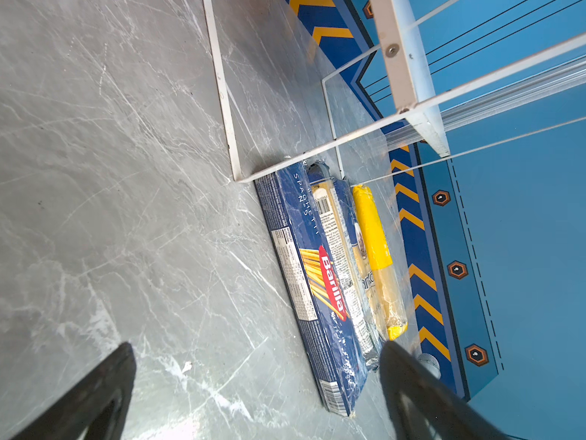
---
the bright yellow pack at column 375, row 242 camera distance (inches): 18
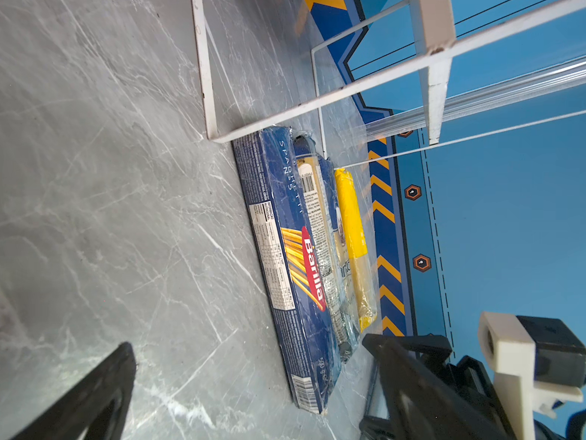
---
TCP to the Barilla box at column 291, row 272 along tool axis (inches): 5
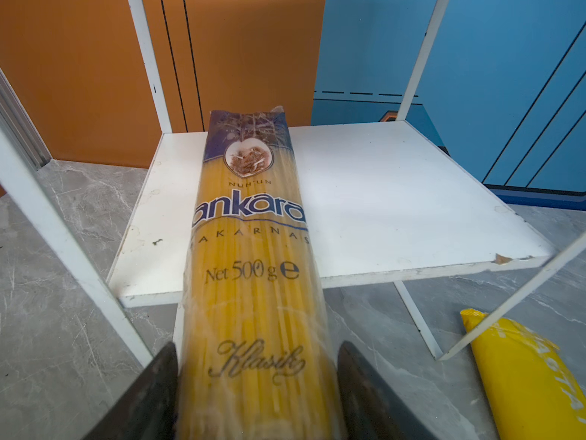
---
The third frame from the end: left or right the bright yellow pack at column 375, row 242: right
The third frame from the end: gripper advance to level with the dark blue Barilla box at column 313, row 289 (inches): 6
